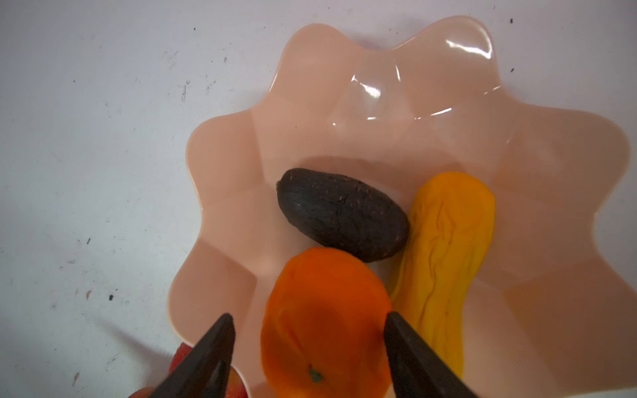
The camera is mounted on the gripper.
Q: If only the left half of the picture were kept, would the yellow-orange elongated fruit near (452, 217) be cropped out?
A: yes
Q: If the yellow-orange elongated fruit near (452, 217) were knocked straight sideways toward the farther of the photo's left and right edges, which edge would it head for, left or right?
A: left
